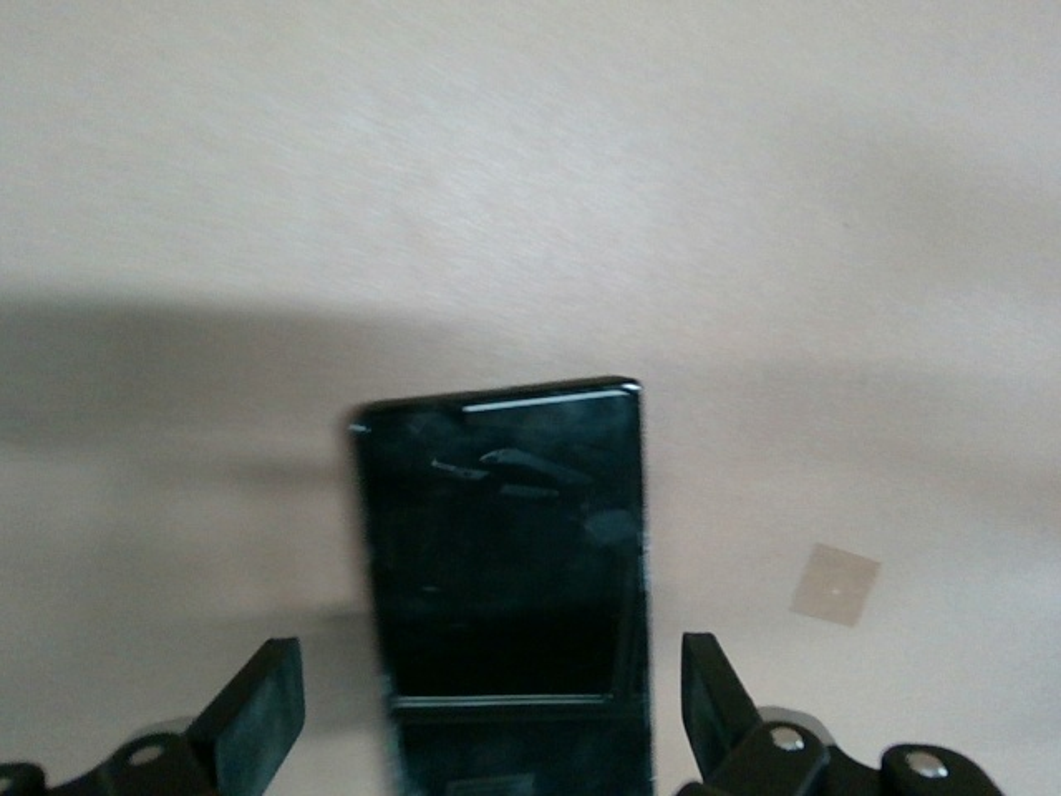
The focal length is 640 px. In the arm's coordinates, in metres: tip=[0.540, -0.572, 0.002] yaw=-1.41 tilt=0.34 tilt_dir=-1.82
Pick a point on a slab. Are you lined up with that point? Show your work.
Slab: at (499, 549)
Where the gripper would land: (494, 645)
Gap right in the picture: about 0.003 m
Gap up in the picture: about 0.026 m
Picture right, in the arm's axes = (cos(yaw), sin(yaw)) = (cos(-1.41), sin(-1.41)) = (0.160, -0.987)
Picture up, in the arm's axes = (-sin(yaw), cos(yaw)) = (0.987, 0.160)
Move = gap right * picture right + gap up * picture up = 0.003 * (0.160, -0.987) + 0.026 * (0.987, 0.160) = (0.026, 0.001) m
Goal = tip + move = (0.540, -0.572) + (0.026, 0.001) = (0.566, -0.571) m
Length of the move = sqrt(0.026^2 + 0.001^2) = 0.026 m
Lined up (within 0.02 m)? 0.026 >= 0.02, so no
